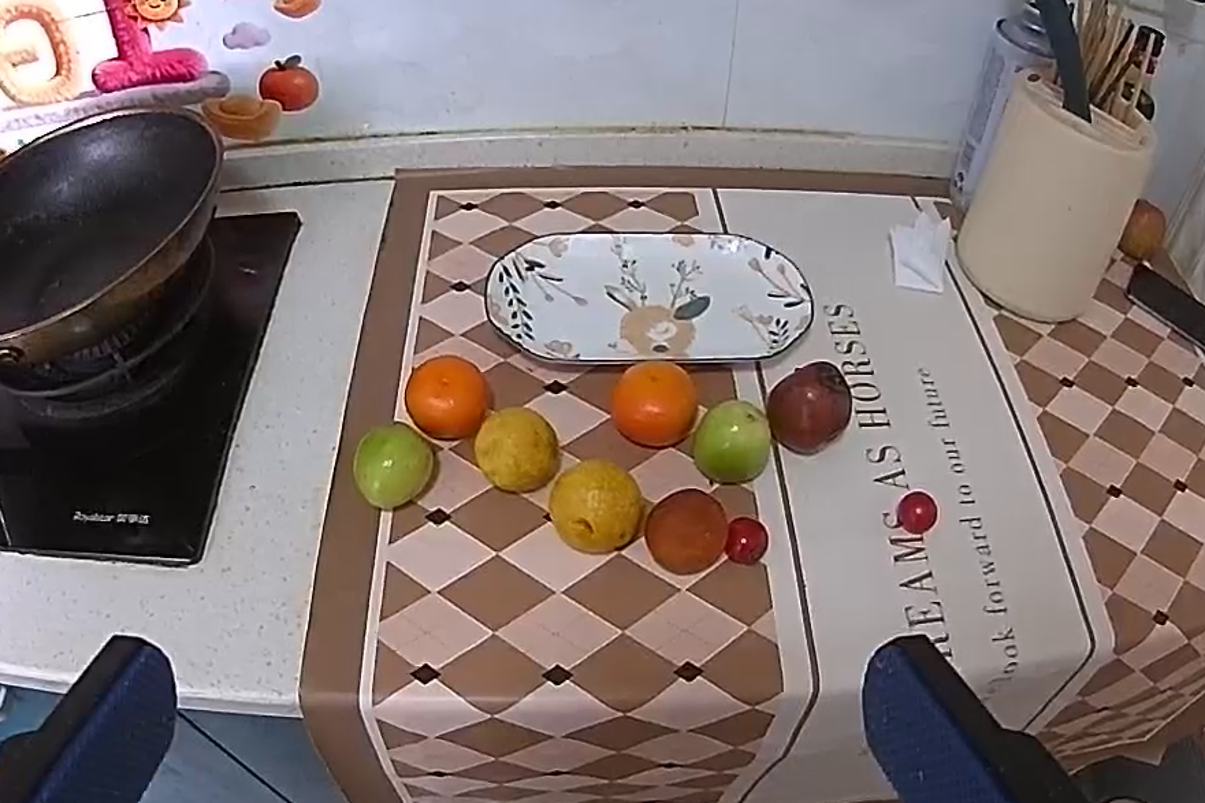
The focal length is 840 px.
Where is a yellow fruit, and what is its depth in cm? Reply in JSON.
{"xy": [513, 445], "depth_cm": 57.7}
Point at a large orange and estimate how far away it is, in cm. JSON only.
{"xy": [650, 401], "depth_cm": 60.3}
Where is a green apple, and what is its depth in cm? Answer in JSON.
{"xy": [391, 463], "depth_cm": 57.5}
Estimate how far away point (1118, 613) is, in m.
0.499
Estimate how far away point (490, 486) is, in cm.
60.9
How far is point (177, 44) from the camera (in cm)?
74.9
